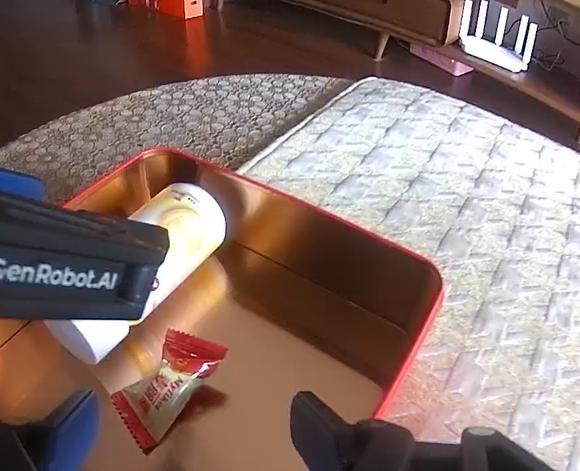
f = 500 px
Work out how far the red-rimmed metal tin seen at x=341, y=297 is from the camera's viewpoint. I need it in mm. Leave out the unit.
276
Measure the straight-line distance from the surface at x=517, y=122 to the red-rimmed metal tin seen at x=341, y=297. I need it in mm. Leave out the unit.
1526
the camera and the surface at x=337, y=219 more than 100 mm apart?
Yes.
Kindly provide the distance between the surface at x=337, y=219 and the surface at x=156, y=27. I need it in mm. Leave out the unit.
2087
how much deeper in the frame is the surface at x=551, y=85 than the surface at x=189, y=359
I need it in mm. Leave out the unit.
1214
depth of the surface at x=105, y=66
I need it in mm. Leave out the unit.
1711
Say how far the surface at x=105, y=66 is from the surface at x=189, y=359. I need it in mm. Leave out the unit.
1769
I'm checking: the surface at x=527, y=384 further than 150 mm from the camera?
Yes.
